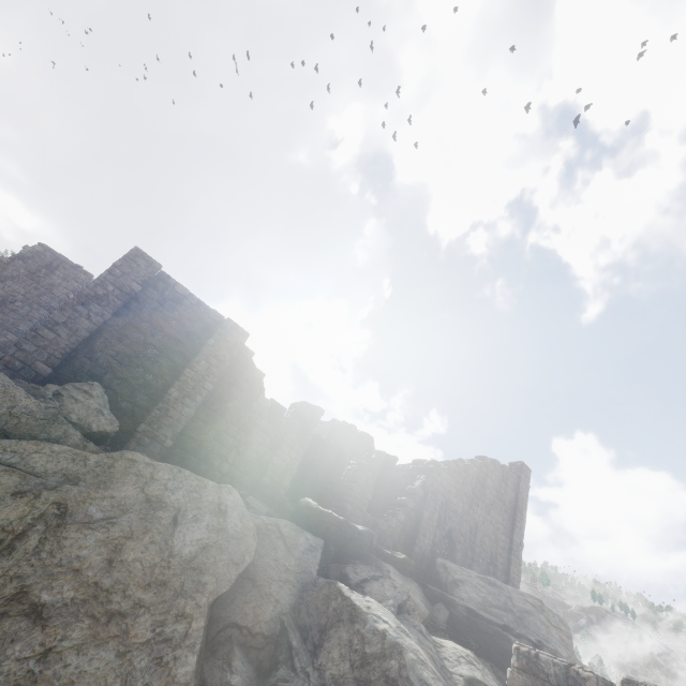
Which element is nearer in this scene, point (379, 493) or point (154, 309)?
point (154, 309)

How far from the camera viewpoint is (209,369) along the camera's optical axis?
14.8 m

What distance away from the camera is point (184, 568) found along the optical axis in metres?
8.07

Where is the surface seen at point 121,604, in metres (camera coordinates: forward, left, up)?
(7.07, 4.56, -5.38)

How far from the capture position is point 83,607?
6.73 metres

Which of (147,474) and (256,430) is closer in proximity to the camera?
(147,474)

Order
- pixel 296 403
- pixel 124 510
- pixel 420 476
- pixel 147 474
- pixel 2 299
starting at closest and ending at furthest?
pixel 124 510, pixel 147 474, pixel 296 403, pixel 420 476, pixel 2 299

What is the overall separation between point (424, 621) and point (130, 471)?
39.7 ft

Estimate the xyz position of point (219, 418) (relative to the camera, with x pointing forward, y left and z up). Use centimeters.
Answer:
(1486, 536, -327)

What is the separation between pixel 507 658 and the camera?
42.8ft

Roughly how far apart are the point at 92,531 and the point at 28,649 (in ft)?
6.54

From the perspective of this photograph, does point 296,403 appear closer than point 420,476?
Yes

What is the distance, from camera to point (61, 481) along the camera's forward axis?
8156mm

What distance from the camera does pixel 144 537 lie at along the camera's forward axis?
8.07m

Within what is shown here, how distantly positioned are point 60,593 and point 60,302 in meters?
25.7

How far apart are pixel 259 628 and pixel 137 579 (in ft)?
10.7

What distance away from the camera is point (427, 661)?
8047mm

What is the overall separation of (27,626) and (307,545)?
6.69 meters

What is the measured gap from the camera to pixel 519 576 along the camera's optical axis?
23.8m

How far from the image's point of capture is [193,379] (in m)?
14.3

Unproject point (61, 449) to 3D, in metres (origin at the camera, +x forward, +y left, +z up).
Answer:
(8.59, 7.05, -2.67)

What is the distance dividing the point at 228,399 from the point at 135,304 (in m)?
5.46

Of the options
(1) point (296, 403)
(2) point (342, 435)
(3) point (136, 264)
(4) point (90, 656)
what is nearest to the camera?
(4) point (90, 656)
